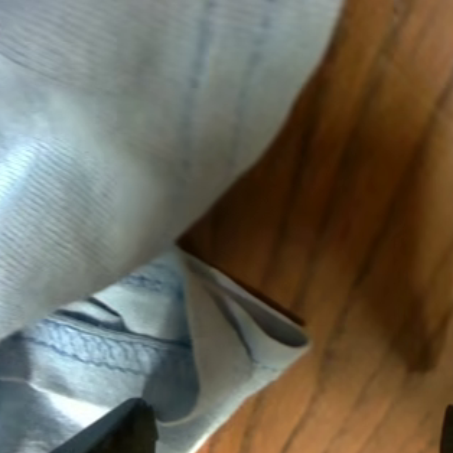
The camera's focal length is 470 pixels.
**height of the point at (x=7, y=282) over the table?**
~2.6 cm

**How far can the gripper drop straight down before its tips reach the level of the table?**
~1.6 cm

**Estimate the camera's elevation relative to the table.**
~7.7 cm

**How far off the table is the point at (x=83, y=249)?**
~2.1 cm

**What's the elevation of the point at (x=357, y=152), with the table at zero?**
~0.0 cm

